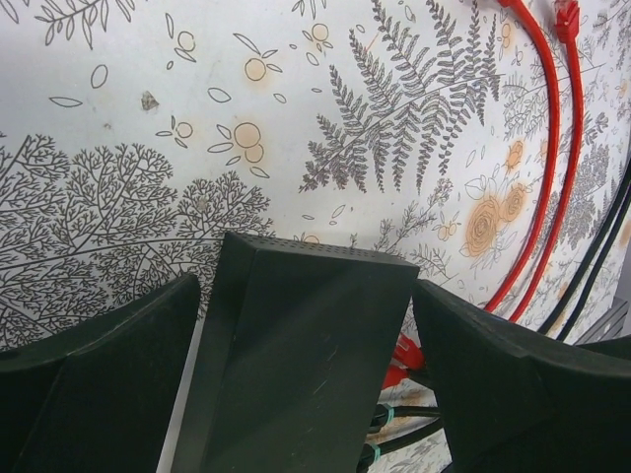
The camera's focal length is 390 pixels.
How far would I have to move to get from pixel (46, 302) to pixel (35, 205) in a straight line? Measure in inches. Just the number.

1.2

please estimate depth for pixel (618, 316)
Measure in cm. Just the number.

59.4

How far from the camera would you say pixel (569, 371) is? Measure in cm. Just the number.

6.2

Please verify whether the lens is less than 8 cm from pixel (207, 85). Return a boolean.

false

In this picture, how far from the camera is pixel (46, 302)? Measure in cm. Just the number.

12.3

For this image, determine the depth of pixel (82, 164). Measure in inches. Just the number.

4.7

